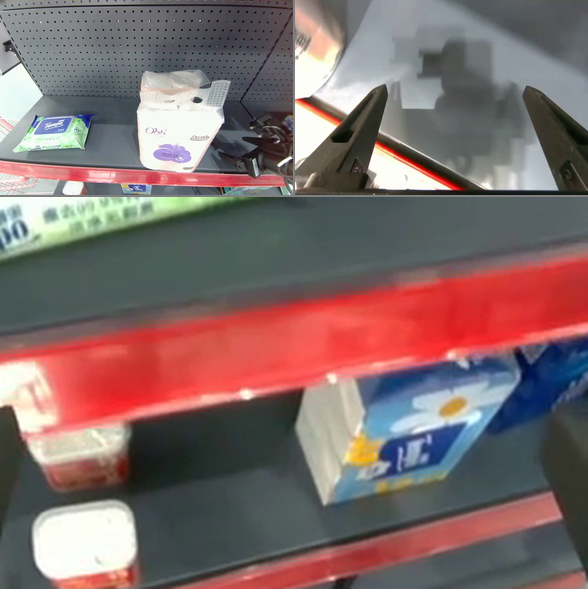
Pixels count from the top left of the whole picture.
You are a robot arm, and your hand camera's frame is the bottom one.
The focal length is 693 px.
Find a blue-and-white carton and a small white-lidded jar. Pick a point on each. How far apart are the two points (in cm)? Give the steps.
Blue-and-white carton: at (405, 435), depth ≈ 58.8 cm
Small white-lidded jar: at (82, 542), depth ≈ 58.8 cm
Offset in the image plane ≈ 28.9 cm
Depth offset = 58.8 − 58.8 = 0.0 cm
Distance = √(offset in the image plane² + depth offset²) = √(28.9² + 0.0²) = 28.9 cm
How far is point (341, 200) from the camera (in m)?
0.31
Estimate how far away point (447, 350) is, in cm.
32.0
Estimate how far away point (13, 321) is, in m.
0.28
